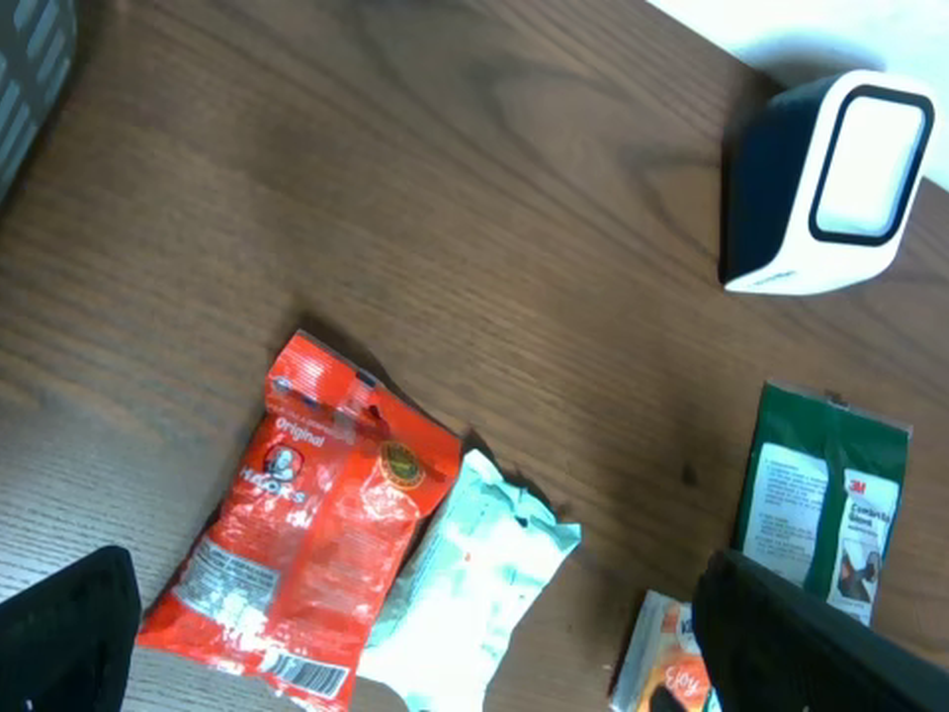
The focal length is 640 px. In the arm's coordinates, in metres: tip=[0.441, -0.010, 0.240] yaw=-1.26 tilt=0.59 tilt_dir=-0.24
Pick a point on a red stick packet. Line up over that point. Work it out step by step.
Red stick packet: at (269, 610)
Spot straight below the gripper: (254, 445)
Gap right in the image ≈ 0.007 m
Gap up in the image ≈ -0.076 m
Image right, in the arm's axes = (cos(yaw), sin(yaw)) = (cos(-1.26), sin(-1.26)) = (0.306, -0.952)
Image up, in the arm's axes = (-sin(yaw), cos(yaw)) = (0.952, 0.306)
Move = gap right × image right + gap up × image up = 0.007 × (0.306, -0.952) + (-0.076) × (0.952, 0.306) = (-0.070, -0.030) m
Goal = tip + move = (0.441, -0.010) + (-0.070, -0.030) = (0.371, -0.040) m
Distance to move = √((-0.070)² + (-0.030)²) = 0.076 m
Already lined up (within 0.02 m)? 0.076 ≥ 0.02, so no
